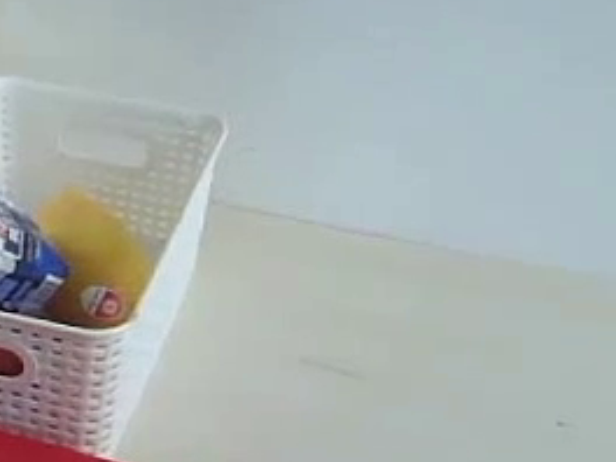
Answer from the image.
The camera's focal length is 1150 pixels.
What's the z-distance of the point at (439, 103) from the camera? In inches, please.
It's 26.7 in away.

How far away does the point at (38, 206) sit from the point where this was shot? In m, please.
Estimated at 0.685 m.

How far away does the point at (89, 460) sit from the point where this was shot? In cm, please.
The depth is 50.8 cm.

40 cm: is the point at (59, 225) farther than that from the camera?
yes

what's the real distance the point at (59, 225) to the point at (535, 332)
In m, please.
~0.271 m

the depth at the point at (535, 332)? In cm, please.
Maybe 66.6 cm.

